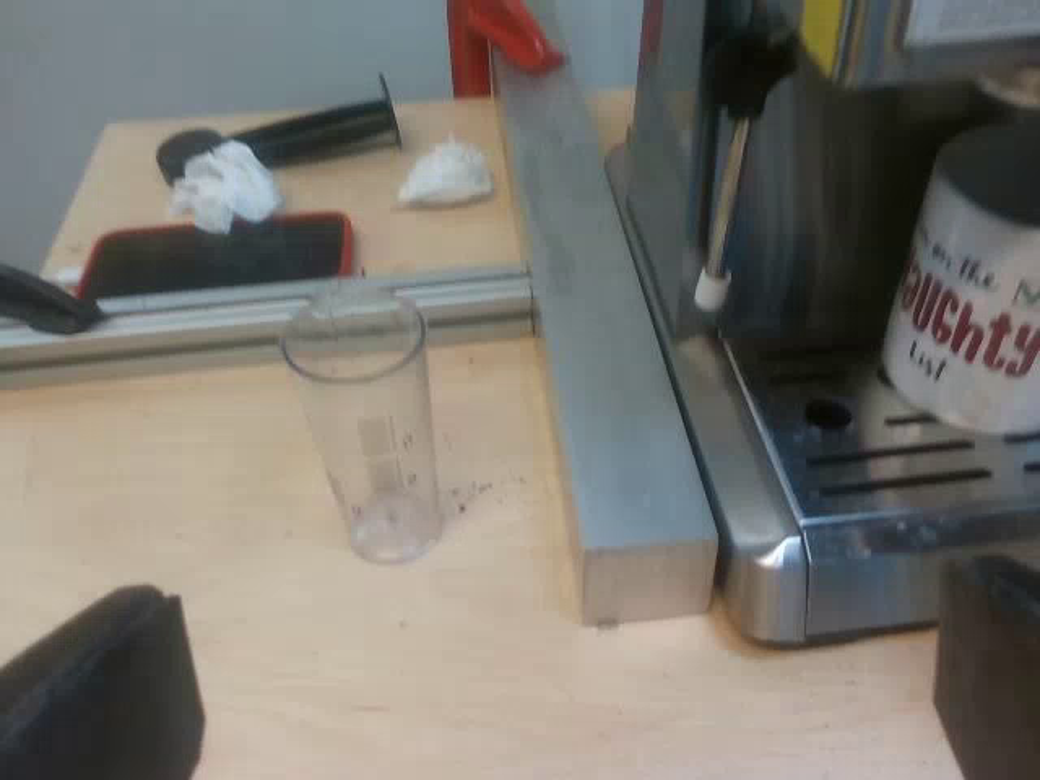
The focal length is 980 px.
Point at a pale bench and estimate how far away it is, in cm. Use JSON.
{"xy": [455, 667], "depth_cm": 38.3}
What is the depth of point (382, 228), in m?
0.597
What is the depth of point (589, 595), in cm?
38.2
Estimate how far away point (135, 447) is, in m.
0.472
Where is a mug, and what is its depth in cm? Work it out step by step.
Pixel: (975, 309)
Edges: (961, 137), (961, 428)
Size in the image = 428 - 137 = 291 px
True size ~ 11.0 cm
Distance = focal length * true size / size in the image = 980 * 11.0 / 291 = 37.0 cm
